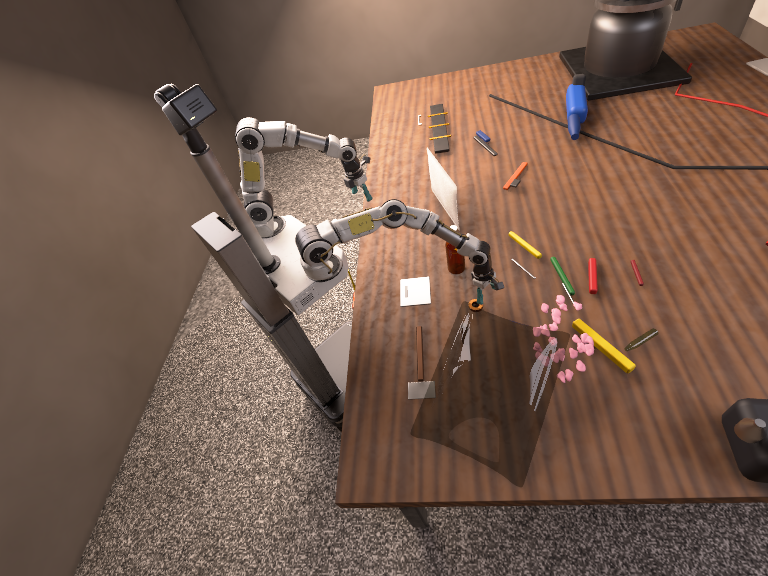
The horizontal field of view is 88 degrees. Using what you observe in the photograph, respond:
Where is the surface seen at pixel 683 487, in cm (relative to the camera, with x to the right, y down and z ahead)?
(75.5, 50.3, 100.6)

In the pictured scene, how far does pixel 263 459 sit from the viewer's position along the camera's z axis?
2070 millimetres

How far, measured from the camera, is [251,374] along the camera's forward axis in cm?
242.5

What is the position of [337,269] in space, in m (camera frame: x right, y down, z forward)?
(-0.156, -0.062, 1.340)

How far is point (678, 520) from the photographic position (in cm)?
158.6

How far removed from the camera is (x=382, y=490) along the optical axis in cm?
113.6

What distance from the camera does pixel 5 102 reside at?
1803 millimetres

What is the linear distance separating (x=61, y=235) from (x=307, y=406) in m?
1.523

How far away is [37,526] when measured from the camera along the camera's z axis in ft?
5.750

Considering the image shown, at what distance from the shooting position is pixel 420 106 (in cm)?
254.9

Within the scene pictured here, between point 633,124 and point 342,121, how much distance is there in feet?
8.569

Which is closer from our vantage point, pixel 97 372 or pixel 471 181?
pixel 471 181

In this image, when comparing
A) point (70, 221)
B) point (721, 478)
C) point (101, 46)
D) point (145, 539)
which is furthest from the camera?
point (101, 46)

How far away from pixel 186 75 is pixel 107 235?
1.661 m

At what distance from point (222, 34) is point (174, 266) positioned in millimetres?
2023

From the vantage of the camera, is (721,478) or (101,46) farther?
(101,46)

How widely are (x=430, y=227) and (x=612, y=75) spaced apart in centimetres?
179.8

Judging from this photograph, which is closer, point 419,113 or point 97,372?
point 97,372

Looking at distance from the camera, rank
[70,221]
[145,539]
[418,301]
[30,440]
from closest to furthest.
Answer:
[418,301] → [30,440] → [145,539] → [70,221]

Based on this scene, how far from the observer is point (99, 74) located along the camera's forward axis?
2.336m

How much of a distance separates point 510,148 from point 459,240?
1.050 meters

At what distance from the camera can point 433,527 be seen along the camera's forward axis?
68.13 inches

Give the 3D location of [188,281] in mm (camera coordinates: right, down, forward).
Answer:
(-1441, -48, 2940)
